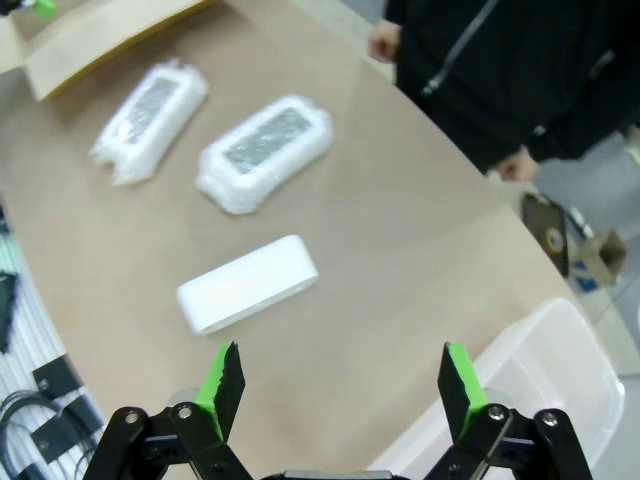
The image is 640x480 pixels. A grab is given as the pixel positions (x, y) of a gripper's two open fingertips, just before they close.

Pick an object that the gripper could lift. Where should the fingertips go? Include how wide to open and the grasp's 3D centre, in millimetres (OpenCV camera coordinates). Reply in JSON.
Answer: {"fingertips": [[228, 251], [260, 328]], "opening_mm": 87, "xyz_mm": [-84, 42, 364]}

